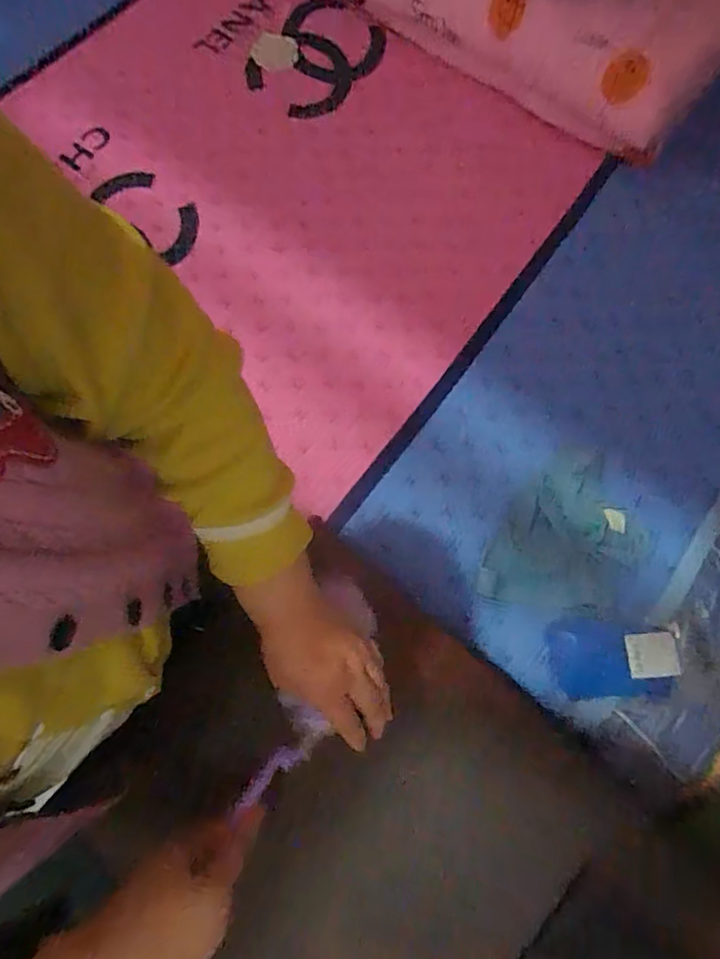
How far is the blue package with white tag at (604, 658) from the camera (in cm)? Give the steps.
Edge pixels: (547, 659), (678, 653)
Real span ≈ 17.7 cm
Span in the image = sqrt((678 - 547)^2 + (659 - 653)^2) = 131 px
Focal length ≈ 550 px
Depth = focal length * real span / span in the image = 550 * 17.7 / 131 = 74.3 cm
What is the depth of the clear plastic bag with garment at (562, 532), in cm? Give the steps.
Edge pixels: (486, 546), (648, 545)
Real span ≈ 24.2 cm
Span in the image = sqrt((648 - 486)^2 + (546 - 545)^2) = 162 px
Depth = focal length * real span / span in the image = 550 * 24.2 / 162 = 82.2 cm
